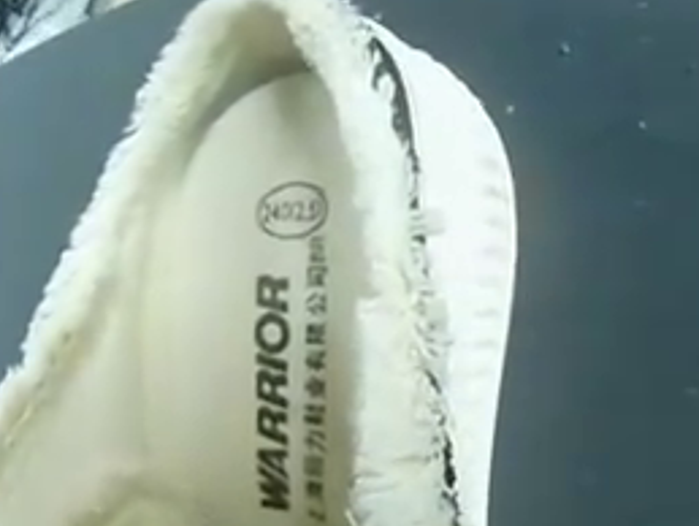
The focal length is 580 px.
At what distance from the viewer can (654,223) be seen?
0.19 metres

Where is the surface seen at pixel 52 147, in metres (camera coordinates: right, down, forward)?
(-0.202, -0.086, 0.348)

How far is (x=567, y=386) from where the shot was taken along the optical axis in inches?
7.54

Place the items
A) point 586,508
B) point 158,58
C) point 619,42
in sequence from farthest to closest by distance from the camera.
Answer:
1. point 158,58
2. point 619,42
3. point 586,508

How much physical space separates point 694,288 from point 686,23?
11.3cm

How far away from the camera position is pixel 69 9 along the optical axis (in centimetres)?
156.8

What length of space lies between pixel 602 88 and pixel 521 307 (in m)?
0.09

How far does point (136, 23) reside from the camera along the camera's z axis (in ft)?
1.09

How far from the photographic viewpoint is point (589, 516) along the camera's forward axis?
180 mm

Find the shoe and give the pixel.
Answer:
(245, 421)

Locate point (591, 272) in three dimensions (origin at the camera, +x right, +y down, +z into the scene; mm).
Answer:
(87, 1, 194)

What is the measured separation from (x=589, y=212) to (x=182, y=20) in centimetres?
25.4

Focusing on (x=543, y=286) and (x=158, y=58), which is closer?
(x=543, y=286)

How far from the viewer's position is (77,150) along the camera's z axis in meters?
0.33

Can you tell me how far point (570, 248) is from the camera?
0.654ft

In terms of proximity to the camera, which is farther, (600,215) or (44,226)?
(44,226)

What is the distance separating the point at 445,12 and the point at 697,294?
0.523 feet

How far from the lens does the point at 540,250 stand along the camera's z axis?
20.4 centimetres
